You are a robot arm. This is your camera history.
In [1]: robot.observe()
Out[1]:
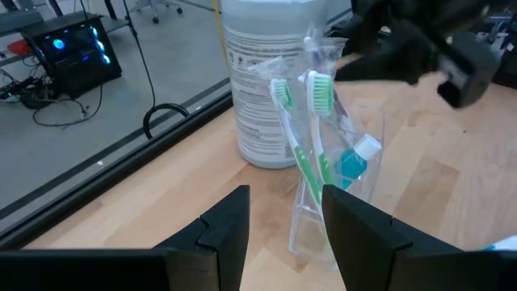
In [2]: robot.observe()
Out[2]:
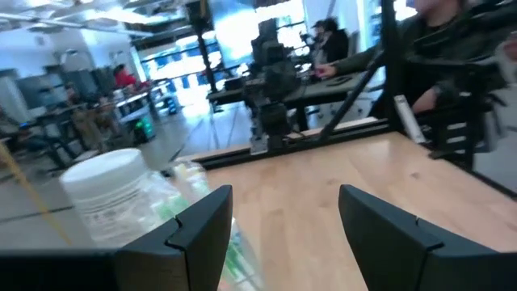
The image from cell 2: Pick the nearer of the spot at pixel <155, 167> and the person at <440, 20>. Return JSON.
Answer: {"value": "person at <440, 20>"}
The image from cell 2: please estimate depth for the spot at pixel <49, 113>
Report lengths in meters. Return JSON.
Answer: {"value_m": 4.081}
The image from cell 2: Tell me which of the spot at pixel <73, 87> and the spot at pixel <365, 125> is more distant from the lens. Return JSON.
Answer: {"value": "spot at pixel <73, 87>"}
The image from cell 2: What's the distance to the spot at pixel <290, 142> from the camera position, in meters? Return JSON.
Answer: {"value_m": 0.828}
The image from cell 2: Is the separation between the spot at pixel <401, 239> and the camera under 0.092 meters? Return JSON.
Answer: {"value": true}
